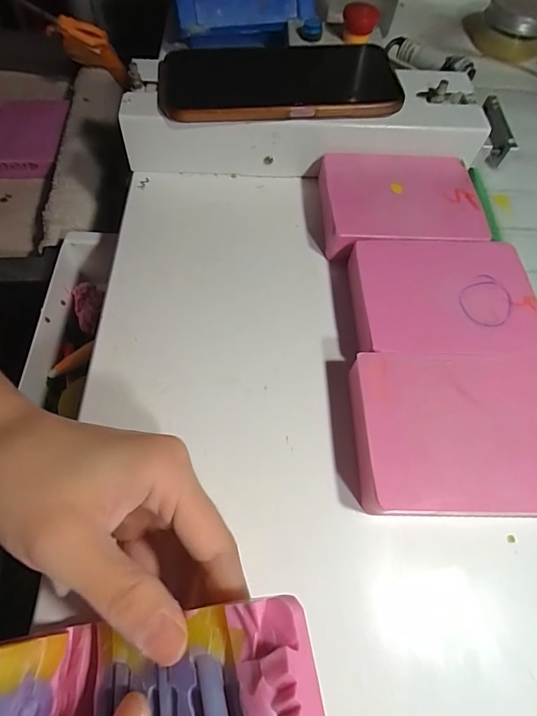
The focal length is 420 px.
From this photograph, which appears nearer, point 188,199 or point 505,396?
point 505,396

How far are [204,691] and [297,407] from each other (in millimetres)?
134

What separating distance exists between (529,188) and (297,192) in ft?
0.574

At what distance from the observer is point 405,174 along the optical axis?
28.8 centimetres

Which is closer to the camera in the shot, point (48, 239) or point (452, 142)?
point (452, 142)

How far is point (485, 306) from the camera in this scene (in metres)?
0.246

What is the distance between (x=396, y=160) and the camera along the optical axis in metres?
0.295

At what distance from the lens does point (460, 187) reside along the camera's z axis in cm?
29.2

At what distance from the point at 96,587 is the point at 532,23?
1.848ft

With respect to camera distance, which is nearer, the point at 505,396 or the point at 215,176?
the point at 505,396

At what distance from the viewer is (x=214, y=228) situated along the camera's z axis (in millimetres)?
293

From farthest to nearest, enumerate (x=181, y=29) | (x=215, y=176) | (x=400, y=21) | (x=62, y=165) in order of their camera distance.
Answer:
(x=400, y=21) → (x=62, y=165) → (x=181, y=29) → (x=215, y=176)

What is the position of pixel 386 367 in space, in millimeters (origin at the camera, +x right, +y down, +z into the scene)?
(62, 5, 224)

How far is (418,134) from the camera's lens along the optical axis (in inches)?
11.37

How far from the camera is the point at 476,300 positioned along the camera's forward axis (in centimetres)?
24.7

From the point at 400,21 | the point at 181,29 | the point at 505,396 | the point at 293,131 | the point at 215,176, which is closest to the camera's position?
the point at 505,396

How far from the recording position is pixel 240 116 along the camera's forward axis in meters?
0.268

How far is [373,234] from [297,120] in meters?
0.095

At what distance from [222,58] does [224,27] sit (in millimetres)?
72

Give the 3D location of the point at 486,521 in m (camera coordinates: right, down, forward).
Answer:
(0.109, 0.081, 0.218)

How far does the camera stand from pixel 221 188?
312 millimetres

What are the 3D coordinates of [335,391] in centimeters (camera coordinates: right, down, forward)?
(3.8, 1.9, 24.6)

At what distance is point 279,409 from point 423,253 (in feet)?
0.427
